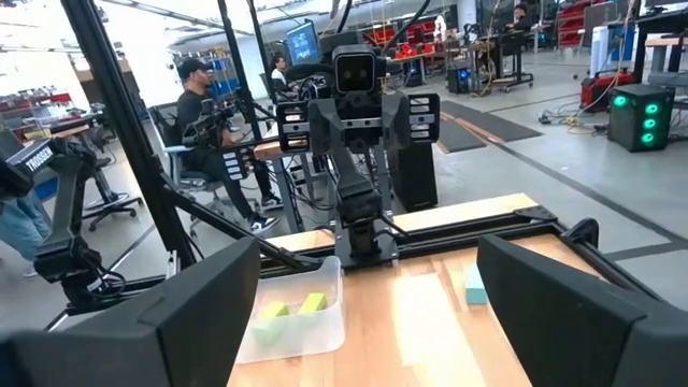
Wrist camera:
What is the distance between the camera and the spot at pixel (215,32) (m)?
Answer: 4.794m or so.
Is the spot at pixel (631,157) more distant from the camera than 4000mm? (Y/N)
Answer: N
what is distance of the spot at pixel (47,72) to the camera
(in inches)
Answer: I'd say 166.8in.
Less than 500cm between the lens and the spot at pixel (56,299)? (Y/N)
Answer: Y
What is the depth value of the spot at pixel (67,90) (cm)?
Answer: Roughly 435.5cm.
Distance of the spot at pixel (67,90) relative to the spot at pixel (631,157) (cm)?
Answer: approx 615.3cm
